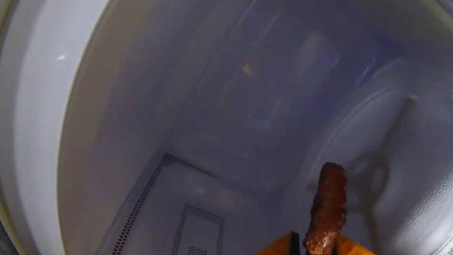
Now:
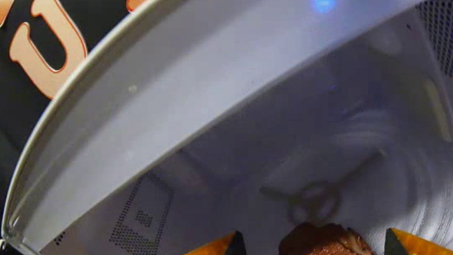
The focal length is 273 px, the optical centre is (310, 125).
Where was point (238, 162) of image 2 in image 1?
[274, 166]
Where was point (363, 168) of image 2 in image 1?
[401, 121]
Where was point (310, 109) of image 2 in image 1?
[321, 85]
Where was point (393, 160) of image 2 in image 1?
[429, 99]
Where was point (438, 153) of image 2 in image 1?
out of view
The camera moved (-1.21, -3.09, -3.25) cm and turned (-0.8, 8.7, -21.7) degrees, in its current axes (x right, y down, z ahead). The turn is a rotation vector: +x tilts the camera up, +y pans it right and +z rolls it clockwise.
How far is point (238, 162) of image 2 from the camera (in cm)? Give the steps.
Same point in image 1: (274, 166)
Lens distortion: too large to triangulate
Estimated depth ≈ 32.1 cm
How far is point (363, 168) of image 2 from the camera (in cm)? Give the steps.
Same point in image 1: (401, 121)
Lens distortion: too large to triangulate
Estimated depth ≈ 23.8 cm
